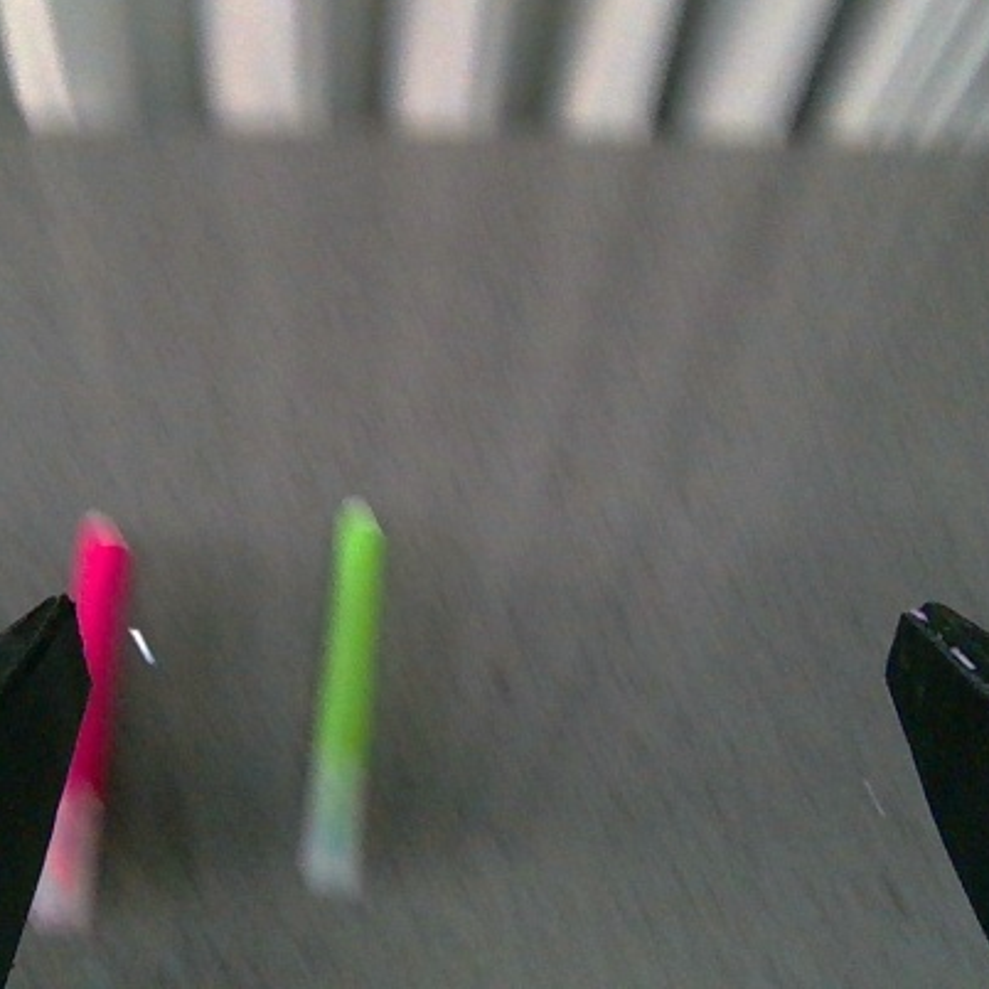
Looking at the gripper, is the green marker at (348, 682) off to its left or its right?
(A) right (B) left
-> (B)
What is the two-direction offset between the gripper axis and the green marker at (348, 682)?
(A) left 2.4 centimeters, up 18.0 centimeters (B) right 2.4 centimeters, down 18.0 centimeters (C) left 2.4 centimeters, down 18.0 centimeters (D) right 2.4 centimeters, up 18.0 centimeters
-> (C)
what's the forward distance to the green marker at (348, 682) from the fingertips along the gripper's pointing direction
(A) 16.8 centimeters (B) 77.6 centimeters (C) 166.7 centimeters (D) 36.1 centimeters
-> (A)
